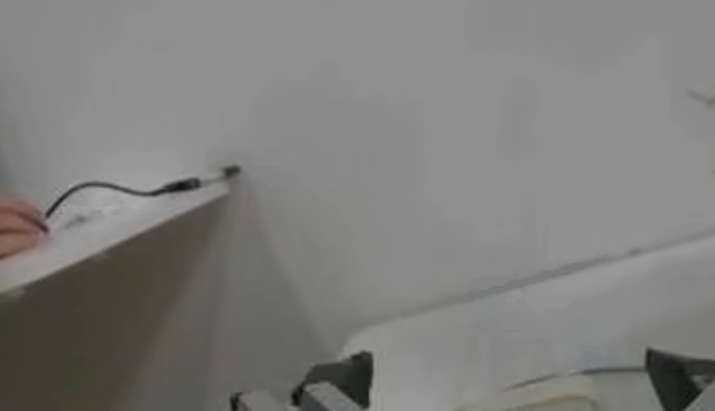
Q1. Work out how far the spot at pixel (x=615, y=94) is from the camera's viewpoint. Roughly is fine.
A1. 692 millimeters.

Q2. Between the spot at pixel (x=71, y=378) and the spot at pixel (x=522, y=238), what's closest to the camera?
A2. The spot at pixel (x=522, y=238).

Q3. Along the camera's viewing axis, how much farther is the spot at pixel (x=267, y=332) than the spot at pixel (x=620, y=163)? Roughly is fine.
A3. 150 millimeters.

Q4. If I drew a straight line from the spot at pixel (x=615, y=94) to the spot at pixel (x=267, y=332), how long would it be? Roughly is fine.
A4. 493 millimeters.

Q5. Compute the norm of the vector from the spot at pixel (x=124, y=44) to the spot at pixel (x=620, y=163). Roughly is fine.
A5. 570 millimeters.

